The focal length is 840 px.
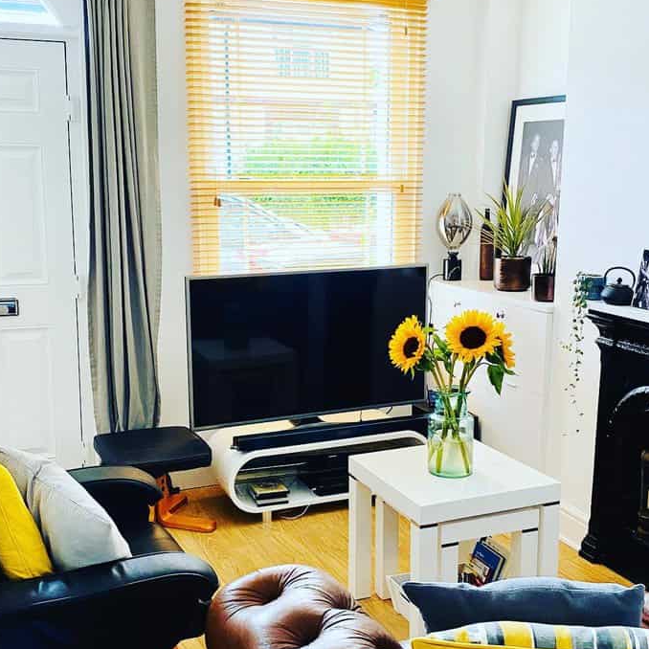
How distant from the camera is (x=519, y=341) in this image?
3.70 m

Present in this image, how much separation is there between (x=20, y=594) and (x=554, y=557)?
164 centimetres

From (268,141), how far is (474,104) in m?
1.17

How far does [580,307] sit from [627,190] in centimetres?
48

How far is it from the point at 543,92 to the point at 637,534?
2.20 metres

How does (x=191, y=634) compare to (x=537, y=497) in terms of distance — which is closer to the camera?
(x=191, y=634)

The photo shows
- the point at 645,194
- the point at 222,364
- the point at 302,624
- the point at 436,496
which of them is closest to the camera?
the point at 302,624

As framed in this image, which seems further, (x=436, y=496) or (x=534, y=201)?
(x=534, y=201)

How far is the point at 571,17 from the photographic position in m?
3.35

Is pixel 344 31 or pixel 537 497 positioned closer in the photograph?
pixel 537 497

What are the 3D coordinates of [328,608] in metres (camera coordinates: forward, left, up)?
(1.72, -0.01, -0.58)

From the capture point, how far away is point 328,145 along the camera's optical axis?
4.15m

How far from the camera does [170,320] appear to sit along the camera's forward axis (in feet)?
13.0

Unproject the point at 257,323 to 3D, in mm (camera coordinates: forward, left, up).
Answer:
(3687, 294, 7)

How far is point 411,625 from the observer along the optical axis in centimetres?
251

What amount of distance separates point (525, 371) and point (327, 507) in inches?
43.7

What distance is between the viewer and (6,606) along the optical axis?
6.22 ft

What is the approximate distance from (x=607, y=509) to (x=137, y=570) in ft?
6.49

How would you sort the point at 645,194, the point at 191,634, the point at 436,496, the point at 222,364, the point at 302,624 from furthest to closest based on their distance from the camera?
the point at 222,364 > the point at 645,194 > the point at 436,496 > the point at 191,634 > the point at 302,624

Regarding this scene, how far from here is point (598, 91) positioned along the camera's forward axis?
3.24 meters

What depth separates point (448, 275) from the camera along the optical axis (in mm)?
4340

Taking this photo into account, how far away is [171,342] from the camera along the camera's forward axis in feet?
13.0

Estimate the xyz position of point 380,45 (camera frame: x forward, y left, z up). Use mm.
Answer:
(4164, -280, 1398)
